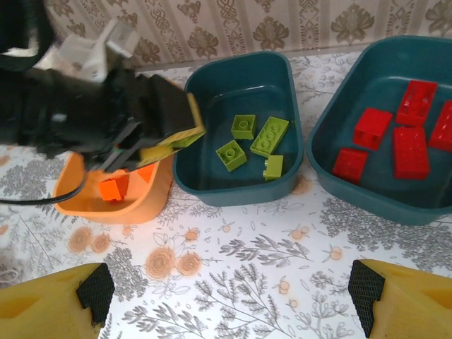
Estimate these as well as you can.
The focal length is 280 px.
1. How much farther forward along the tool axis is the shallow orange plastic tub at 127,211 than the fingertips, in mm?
The shallow orange plastic tub at 127,211: 215 millimeters.
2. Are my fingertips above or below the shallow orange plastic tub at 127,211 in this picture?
In the picture, the fingertips are below the shallow orange plastic tub at 127,211.
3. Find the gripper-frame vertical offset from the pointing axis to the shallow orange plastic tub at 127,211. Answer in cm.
It's 11.8 centimeters down in the gripper's frame.
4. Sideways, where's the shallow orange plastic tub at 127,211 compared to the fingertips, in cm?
Close to 12.3 centimeters to the left.
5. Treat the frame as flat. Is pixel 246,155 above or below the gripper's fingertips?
Pixel 246,155 appears above the gripper's fingertips in the frame.
